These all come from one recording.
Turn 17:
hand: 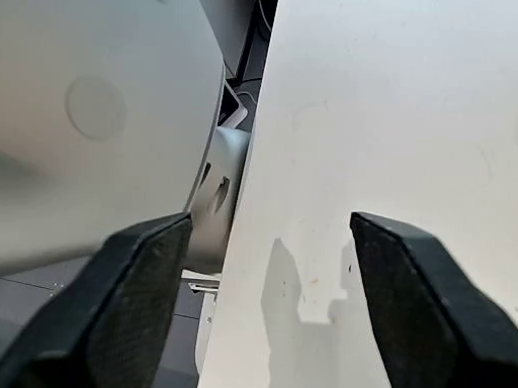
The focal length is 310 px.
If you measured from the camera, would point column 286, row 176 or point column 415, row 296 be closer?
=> point column 415, row 296
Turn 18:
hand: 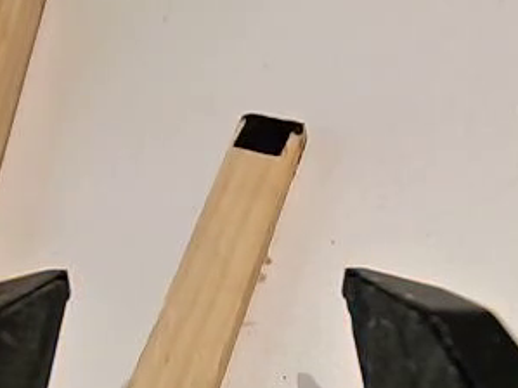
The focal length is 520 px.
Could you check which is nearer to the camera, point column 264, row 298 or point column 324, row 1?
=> point column 264, row 298
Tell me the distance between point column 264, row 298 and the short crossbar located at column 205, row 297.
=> 2.0 cm
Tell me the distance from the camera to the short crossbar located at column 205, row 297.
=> 16.1 cm
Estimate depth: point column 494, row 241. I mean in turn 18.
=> 17.3 cm
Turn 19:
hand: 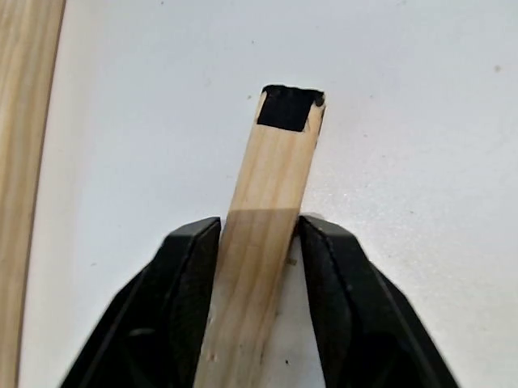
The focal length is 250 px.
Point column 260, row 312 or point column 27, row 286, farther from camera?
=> point column 27, row 286
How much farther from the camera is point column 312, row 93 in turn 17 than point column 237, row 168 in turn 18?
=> 3.6 cm
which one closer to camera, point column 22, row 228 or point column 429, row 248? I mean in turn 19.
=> point column 429, row 248
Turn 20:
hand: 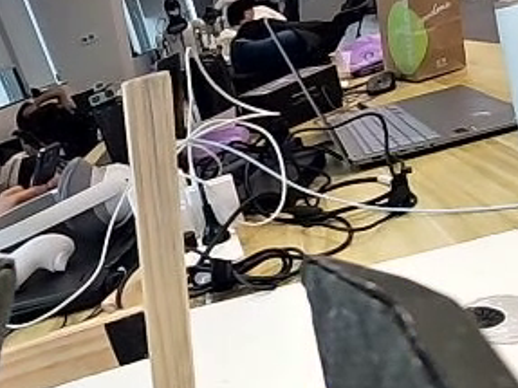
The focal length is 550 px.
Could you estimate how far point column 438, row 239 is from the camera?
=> 57.0 cm
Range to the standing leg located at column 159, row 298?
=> 22.4 cm
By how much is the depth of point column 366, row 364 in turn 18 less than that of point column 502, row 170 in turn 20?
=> 59.4 cm
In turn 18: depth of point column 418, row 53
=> 22.3 cm
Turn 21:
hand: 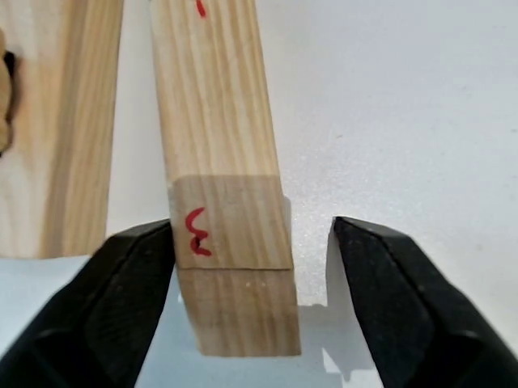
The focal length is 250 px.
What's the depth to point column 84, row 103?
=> 10.0 cm
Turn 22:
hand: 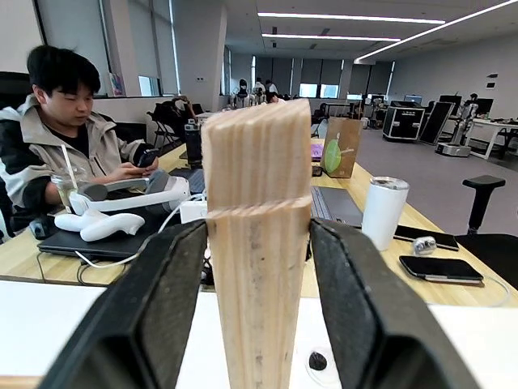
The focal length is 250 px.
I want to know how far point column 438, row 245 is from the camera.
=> 64.6 cm
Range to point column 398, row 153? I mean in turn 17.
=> 17.4 cm
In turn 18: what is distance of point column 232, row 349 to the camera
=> 15.7 cm
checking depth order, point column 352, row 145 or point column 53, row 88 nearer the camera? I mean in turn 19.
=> point column 352, row 145
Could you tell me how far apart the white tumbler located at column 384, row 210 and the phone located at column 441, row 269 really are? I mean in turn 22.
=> 17.3 cm
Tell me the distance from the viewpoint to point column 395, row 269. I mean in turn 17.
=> 6.9 cm
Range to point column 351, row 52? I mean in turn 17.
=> 22.4 cm
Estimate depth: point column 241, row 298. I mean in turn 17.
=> 17.3 cm
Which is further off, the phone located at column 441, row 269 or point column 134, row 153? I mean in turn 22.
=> point column 134, row 153
